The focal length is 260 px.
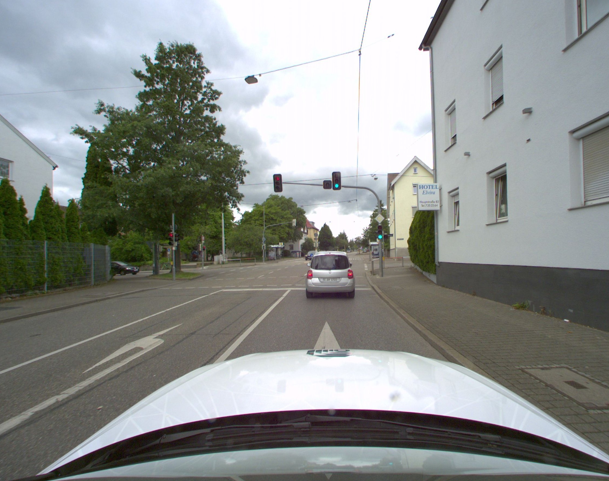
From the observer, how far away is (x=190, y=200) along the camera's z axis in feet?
77.7

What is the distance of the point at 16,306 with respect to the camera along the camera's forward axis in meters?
9.02

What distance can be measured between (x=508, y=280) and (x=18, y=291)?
16.7 m

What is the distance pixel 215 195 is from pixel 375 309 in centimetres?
2131

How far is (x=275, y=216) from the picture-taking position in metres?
58.5

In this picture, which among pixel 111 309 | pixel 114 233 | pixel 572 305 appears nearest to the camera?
pixel 572 305

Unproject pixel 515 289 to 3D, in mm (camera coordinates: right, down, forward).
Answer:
(5026, 1161, 5855)

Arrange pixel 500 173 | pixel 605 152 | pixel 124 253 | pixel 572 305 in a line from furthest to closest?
pixel 124 253, pixel 500 173, pixel 572 305, pixel 605 152

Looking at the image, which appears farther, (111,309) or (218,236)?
(218,236)

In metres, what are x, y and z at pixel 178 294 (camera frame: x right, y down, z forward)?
(-5.01, 2.15, 10.94)

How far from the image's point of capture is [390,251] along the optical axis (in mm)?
44076

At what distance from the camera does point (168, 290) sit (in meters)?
12.7

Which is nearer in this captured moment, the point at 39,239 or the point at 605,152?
the point at 605,152

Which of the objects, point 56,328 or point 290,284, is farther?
point 290,284

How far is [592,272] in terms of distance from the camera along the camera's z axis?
13.4 feet

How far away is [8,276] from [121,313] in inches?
242

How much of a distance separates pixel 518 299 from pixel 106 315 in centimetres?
1042

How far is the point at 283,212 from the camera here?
5970 centimetres

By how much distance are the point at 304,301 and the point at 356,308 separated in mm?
1688

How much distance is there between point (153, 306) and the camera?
8608 mm

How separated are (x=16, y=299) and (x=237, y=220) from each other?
57991 millimetres

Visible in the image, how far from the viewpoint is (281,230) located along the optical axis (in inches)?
2216

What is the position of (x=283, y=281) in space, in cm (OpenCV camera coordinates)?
(-104, 215, 1393)
